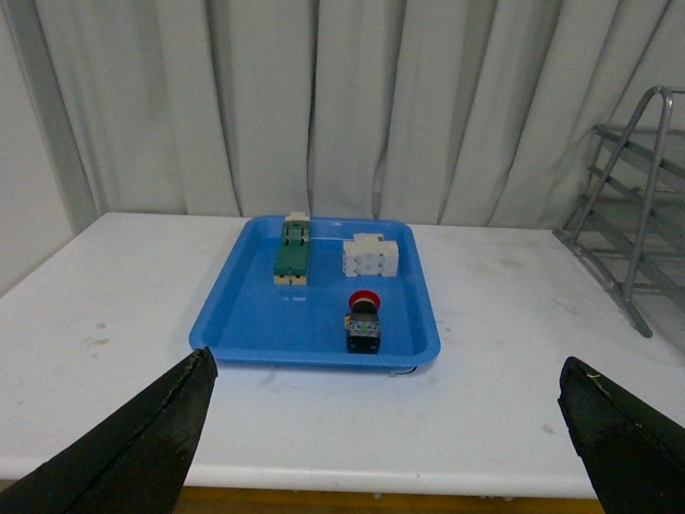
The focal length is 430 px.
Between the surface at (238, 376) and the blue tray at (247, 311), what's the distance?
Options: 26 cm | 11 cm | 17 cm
11 cm
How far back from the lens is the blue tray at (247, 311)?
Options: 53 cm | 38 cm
53 cm
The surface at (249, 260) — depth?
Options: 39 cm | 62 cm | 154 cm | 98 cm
62 cm
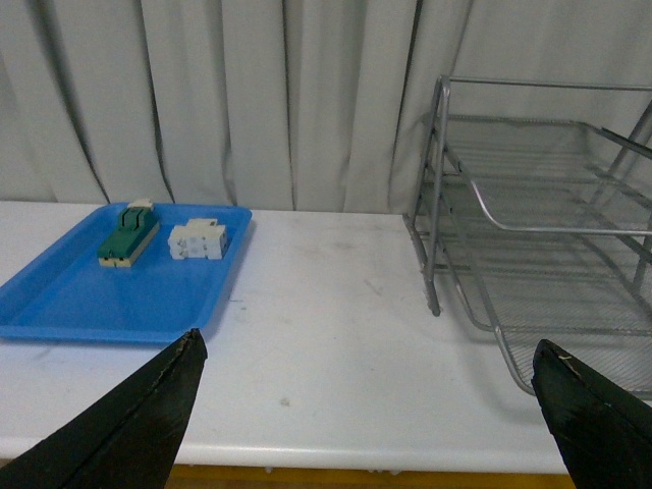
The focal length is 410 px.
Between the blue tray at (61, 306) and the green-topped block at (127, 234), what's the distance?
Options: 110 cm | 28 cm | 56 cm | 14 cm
14 cm
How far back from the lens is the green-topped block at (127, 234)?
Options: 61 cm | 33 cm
61 cm
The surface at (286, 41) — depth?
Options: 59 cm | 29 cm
59 cm
